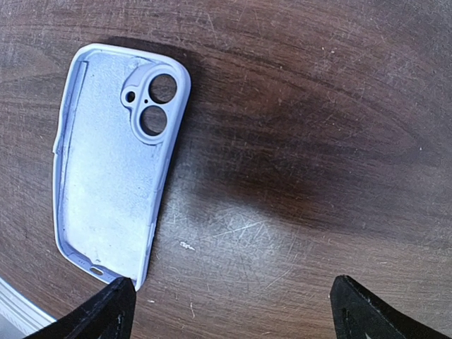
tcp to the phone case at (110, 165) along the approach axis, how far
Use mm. 56 millimeters.
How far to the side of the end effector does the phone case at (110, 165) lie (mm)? 72 millimeters left.
